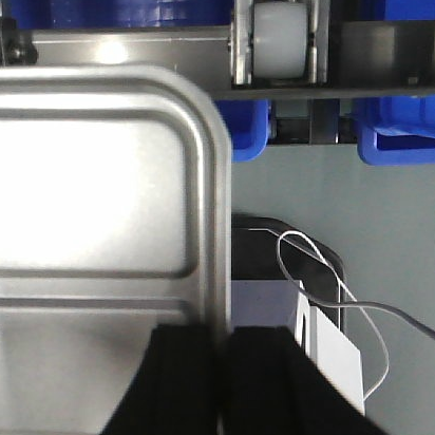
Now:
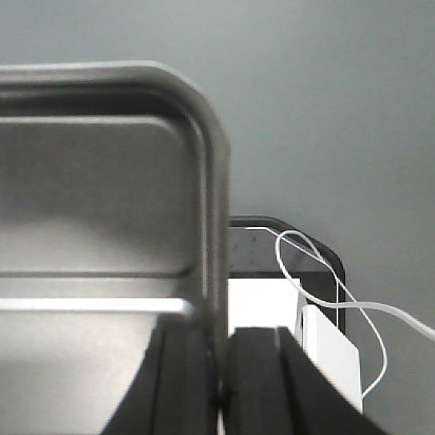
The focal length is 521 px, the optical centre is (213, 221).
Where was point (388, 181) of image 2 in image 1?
[390, 182]
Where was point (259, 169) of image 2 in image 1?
[259, 169]
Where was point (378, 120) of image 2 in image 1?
hidden
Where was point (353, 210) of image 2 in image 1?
[354, 212]
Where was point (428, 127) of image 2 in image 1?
hidden
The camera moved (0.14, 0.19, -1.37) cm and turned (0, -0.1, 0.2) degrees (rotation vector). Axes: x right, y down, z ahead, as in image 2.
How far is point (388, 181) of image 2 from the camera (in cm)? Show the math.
Same point in image 1: (390, 182)
Lens distortion: small
With the camera's turn undone = (390, 182) rotated by (0, 0.1, -0.2) degrees = (391, 181)
Disparity in x = 391 − 388 = 3 px, too small to triangulate
Depth by eye ≈ 93.2 cm
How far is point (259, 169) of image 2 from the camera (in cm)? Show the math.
Same point in image 1: (259, 169)
Lens distortion: small
With the camera's turn undone = (259, 169) rotated by (0, 0.1, -0.2) degrees = (260, 169)
Disparity in x = 260 − 259 = 1 px, too small to triangulate
Depth by eye ≈ 95.0 cm
